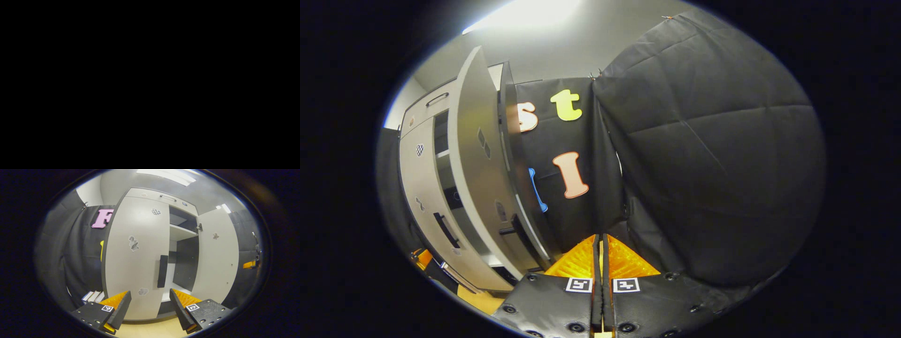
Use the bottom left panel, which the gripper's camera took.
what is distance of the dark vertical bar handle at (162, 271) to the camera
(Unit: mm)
Roughly 306 millimetres.
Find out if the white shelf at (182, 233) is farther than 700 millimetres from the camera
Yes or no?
No.
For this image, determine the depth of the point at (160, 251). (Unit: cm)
Roughly 34.6 centimetres.
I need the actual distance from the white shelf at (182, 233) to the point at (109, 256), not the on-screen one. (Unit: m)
Roughly 0.461 metres.
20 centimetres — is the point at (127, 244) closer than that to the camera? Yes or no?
No.
